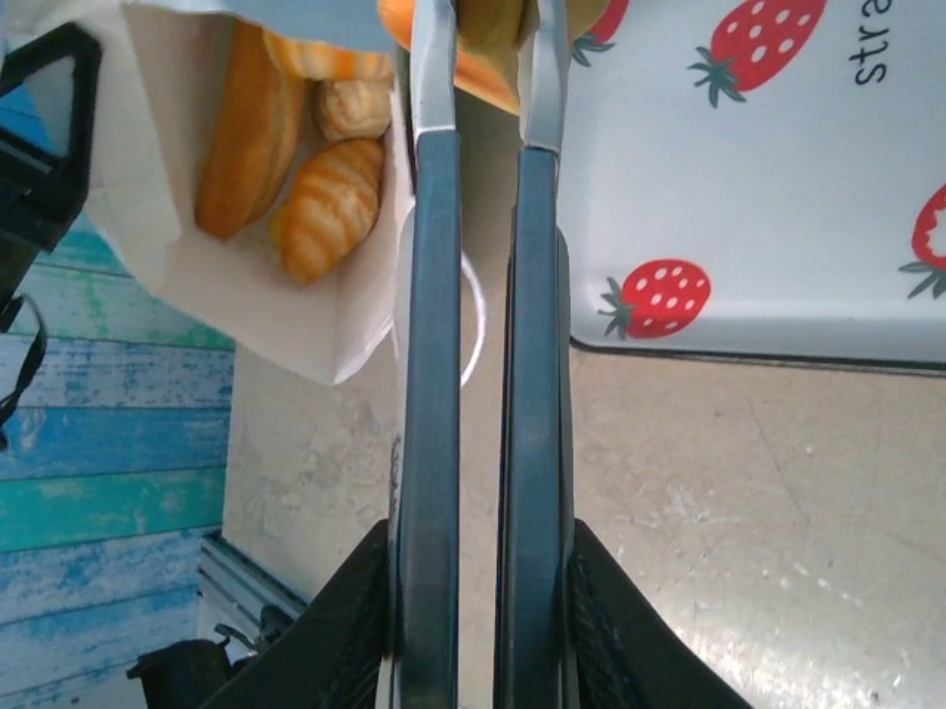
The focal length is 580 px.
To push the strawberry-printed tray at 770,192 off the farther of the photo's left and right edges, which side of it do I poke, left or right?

Right

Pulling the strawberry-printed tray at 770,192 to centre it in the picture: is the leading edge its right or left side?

Left

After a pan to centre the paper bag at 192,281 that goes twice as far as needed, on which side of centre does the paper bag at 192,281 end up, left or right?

Right

